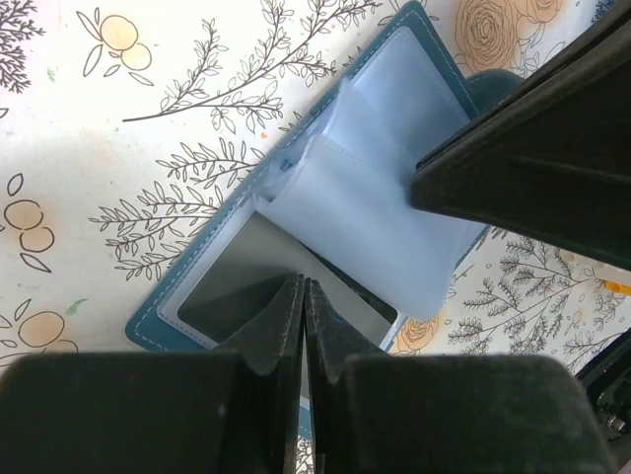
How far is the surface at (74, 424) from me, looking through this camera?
roughly 1.2 inches
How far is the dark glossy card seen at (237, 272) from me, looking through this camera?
roughly 5.6 inches
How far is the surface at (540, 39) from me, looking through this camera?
roughly 7.4 inches
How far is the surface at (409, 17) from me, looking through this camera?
roughly 5.8 inches
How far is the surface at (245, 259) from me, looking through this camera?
roughly 5.6 inches
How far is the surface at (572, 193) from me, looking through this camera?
roughly 4.3 inches
